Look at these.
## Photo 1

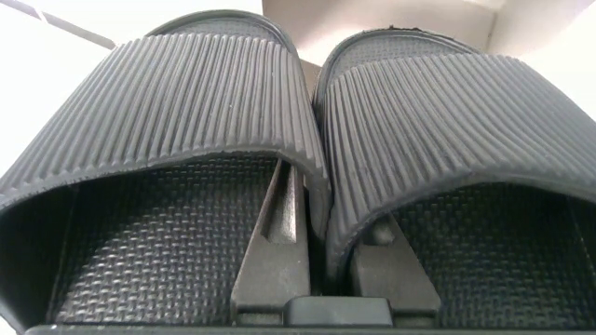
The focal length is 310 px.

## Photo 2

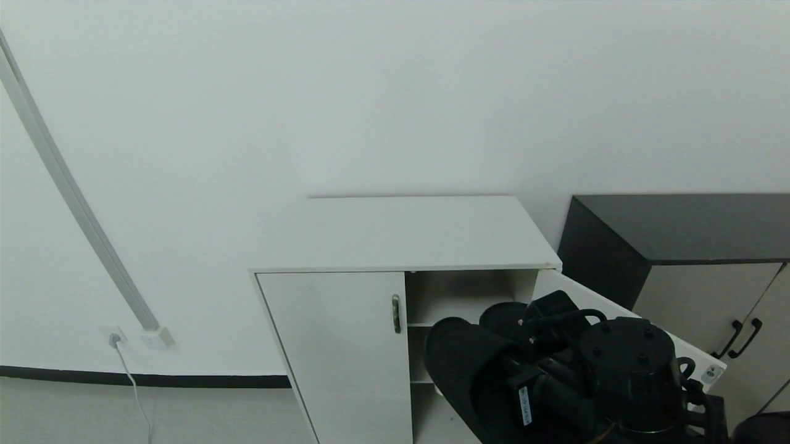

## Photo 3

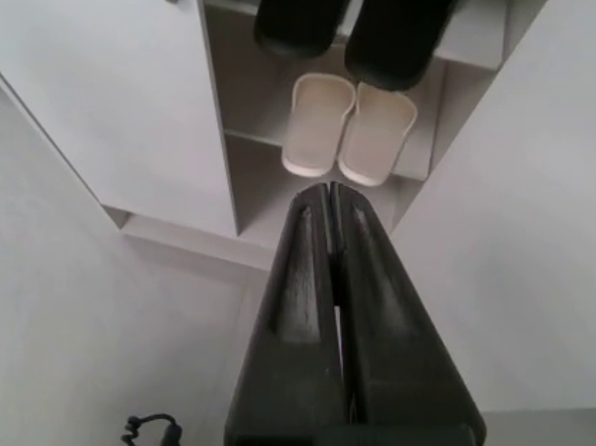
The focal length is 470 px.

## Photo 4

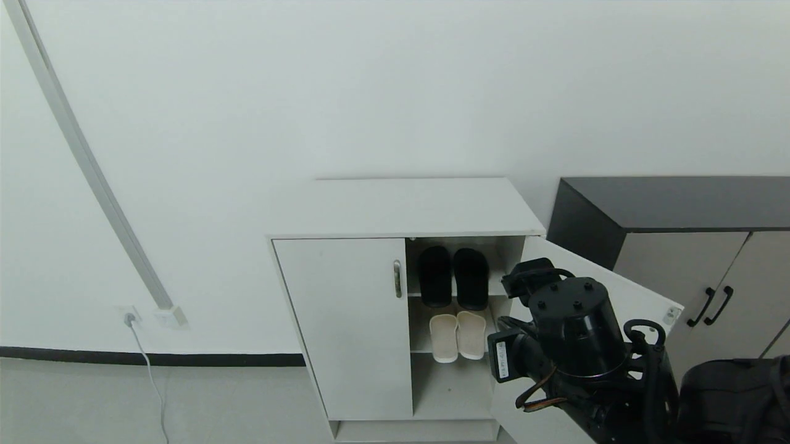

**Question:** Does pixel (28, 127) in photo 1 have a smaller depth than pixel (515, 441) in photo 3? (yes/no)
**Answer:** no

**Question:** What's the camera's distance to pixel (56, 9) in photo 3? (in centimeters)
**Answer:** roughly 43.9 centimeters

